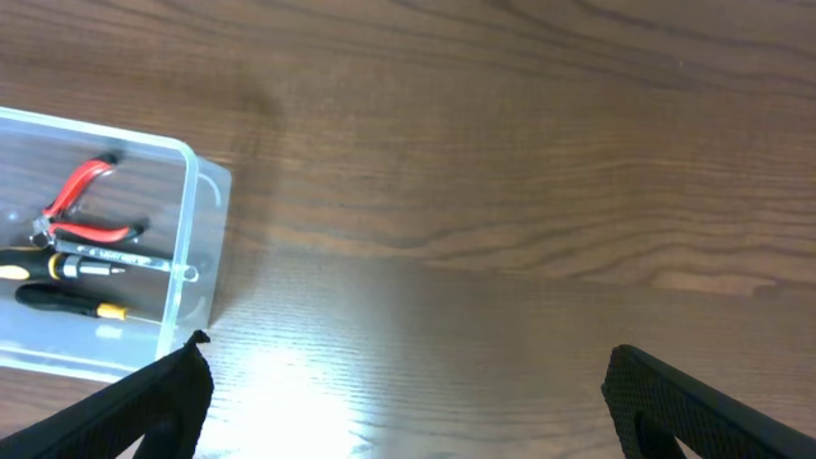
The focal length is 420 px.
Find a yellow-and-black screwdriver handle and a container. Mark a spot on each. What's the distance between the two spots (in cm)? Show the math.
Yellow-and-black screwdriver handle: pixel (29, 263), depth ≈ 37.7 cm
Container: pixel (166, 189), depth ≈ 39.8 cm
Difference in the image plane ≈ 13.4 cm
Depth difference = 39.8 - 37.7 = 2.1 cm
Distance = √(difference in the image plane² + depth difference²) = √(13.4² + 2.1²) = 13.6 cm
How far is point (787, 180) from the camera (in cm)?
39.5
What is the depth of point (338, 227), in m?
0.398
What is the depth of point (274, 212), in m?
0.399
